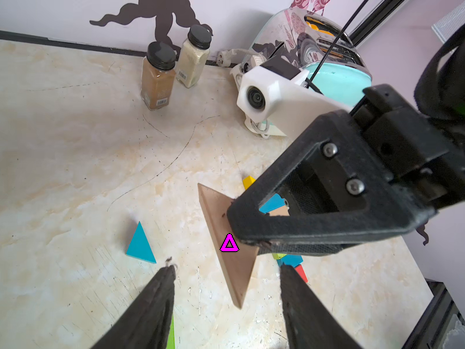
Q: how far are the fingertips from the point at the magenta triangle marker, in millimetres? 19 mm
